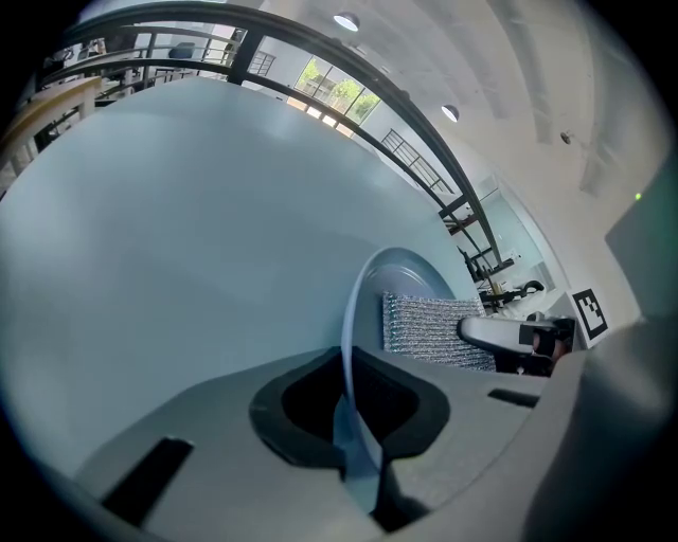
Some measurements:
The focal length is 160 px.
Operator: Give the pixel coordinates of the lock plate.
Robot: I can't tell, because I don't see any lock plate.
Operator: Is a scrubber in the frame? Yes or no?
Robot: Yes.
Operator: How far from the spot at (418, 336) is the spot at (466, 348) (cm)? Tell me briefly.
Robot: The estimated distance from the spot at (418, 336) to the spot at (466, 348) is 6.0 centimeters.
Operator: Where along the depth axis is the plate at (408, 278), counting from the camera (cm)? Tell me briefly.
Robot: The camera is separated from the plate at (408, 278) by 20.1 centimeters.
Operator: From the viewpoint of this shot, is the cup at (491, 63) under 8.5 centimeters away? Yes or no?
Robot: I can't spot any cup.
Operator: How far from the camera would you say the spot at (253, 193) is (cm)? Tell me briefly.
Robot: The distance between the lens and the spot at (253, 193) is 14.0 centimeters.
